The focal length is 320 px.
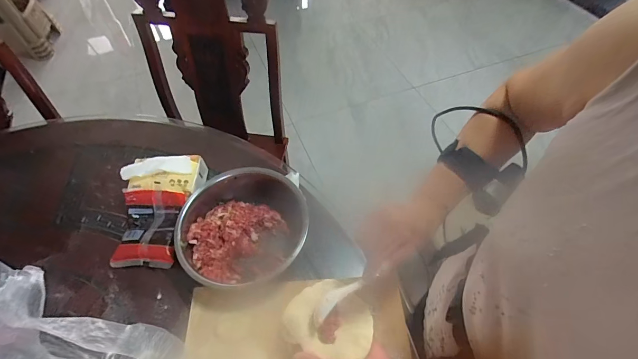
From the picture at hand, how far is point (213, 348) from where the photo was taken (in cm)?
49.2

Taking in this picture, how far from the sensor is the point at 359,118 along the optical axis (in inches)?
73.63

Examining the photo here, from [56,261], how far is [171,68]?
0.689m

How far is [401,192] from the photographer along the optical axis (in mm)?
1706

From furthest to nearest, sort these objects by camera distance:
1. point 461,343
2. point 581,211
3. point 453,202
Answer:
1. point 453,202
2. point 461,343
3. point 581,211

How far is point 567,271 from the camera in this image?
0.228m

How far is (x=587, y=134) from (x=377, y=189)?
1476mm

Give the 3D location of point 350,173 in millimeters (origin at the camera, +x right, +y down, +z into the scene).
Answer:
(174, -30, 1753)

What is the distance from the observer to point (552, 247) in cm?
24.2

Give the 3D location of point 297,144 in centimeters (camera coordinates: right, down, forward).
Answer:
(-12.4, -20.3, 186.1)

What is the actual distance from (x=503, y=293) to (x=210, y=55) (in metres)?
1.003

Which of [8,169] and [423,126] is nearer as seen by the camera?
[8,169]

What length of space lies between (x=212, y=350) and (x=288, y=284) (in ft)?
0.491

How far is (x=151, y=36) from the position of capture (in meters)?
1.002

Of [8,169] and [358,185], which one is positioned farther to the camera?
[358,185]

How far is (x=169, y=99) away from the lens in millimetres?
1171

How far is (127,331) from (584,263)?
565mm

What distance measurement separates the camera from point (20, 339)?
42.4cm

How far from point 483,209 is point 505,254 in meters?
0.130

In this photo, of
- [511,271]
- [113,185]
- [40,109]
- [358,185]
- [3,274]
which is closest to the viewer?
[511,271]

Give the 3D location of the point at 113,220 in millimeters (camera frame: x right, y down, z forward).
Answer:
(-422, 84, 658)

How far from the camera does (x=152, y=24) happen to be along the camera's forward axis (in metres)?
0.961

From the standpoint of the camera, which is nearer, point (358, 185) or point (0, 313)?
point (0, 313)
